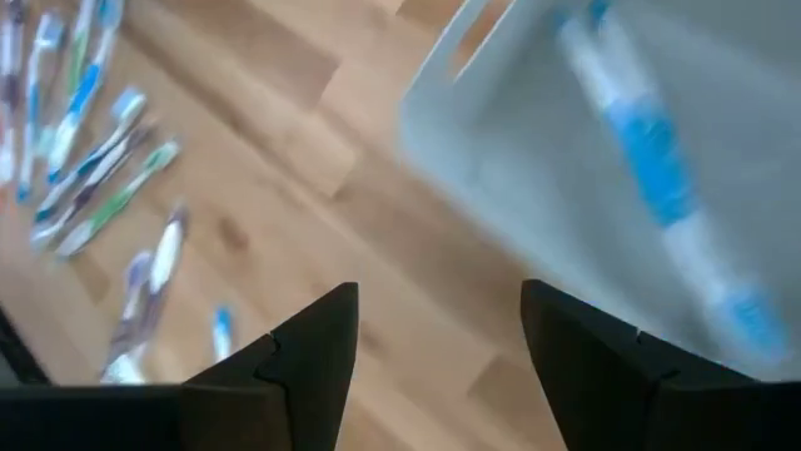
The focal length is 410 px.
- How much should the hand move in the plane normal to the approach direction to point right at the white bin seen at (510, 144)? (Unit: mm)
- Right 46 millimeters, then up 18 millimeters
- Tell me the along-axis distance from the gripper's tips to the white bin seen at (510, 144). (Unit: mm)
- ~131 millimeters
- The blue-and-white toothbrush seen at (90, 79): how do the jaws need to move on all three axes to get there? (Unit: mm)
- Left 301 millimeters, then up 52 millimeters, then forward 290 millimeters
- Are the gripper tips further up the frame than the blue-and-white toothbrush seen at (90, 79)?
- No
